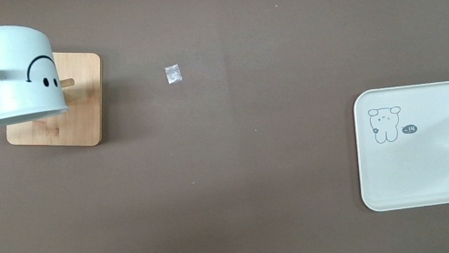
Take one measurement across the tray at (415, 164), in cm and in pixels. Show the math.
Physical size ≈ 21.9 cm
Opposite edges: (426, 83), (439, 203)
Apparent size = √((439 - 426)² + (203 - 83)²) = 121 px
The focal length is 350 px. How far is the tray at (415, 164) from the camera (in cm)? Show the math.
Depth = focal length × physical size / apparent size = 350 × 21.9 / 121 = 63.3 cm
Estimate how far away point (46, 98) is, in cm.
35.3
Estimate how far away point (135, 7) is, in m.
0.612
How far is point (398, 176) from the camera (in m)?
0.635
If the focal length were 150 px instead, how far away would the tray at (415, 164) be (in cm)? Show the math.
Depth = focal length × physical size / apparent size = 150 × 21.9 / 121 = 27.1 cm
